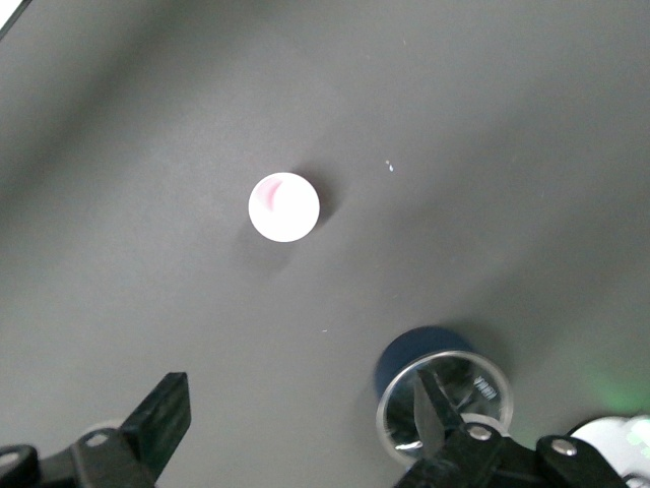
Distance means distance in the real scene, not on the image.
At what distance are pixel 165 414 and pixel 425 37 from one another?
0.49 metres

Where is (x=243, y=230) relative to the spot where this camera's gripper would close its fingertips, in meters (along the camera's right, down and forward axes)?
(-0.100, -0.086, 0.349)

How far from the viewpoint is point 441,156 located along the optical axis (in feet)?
1.66

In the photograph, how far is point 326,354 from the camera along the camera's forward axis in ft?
1.83

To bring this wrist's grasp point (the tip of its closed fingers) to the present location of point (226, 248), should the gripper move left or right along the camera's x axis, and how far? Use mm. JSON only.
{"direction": "left", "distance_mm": 123}

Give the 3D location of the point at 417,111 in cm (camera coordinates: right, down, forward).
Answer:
(11.2, -17.1, 49.1)

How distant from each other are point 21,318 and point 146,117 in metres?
0.32

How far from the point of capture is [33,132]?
18.61 inches

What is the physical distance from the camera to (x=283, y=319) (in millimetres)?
543

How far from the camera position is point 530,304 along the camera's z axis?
0.56 meters

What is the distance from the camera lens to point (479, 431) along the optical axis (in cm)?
10.6

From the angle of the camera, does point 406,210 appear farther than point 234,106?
Yes

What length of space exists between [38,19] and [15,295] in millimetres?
340

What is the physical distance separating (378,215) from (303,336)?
0.20 m

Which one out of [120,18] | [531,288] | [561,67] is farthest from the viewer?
[531,288]

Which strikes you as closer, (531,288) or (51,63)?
(51,63)

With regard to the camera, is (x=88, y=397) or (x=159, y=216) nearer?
(x=159, y=216)

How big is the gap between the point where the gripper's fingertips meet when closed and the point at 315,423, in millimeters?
461

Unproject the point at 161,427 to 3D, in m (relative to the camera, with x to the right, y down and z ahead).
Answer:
(-0.053, 0.058, 0.126)

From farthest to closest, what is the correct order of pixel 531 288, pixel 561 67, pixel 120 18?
pixel 531 288 → pixel 561 67 → pixel 120 18

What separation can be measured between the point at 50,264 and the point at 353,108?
1.445 feet

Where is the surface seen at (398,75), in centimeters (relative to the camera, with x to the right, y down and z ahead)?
(8.6, -21.1, 48.1)

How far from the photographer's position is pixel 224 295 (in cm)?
53.0

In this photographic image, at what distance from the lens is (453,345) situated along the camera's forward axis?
0.51m

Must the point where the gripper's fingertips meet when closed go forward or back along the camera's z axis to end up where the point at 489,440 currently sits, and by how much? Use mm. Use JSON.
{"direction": "back", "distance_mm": 62}

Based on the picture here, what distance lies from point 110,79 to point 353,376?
49.7cm

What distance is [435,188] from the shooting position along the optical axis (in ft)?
1.69
